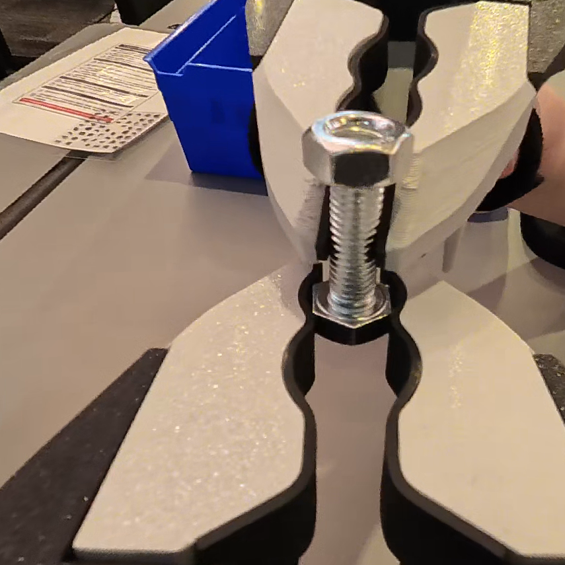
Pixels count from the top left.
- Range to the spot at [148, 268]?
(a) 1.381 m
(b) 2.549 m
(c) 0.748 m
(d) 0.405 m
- d
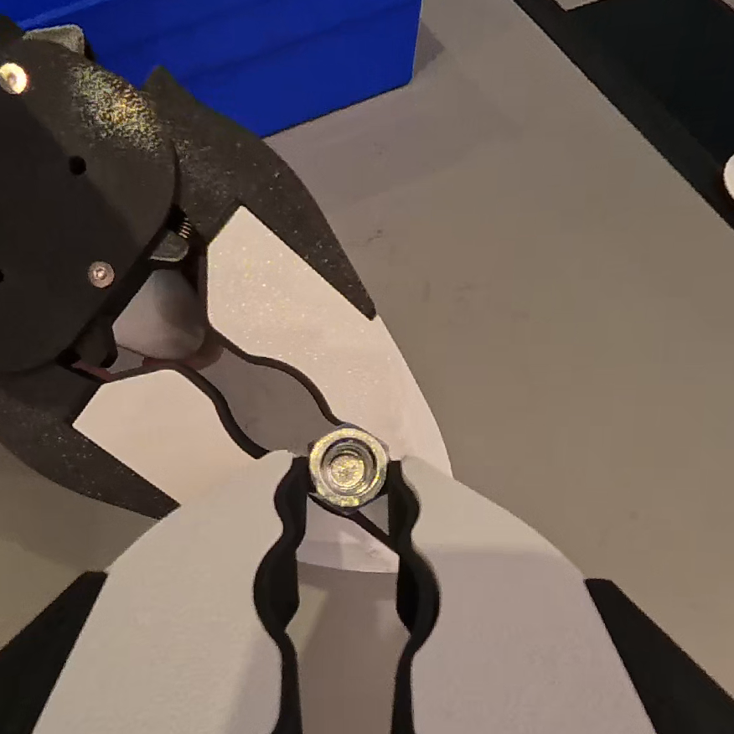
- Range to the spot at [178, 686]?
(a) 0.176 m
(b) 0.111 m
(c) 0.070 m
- c
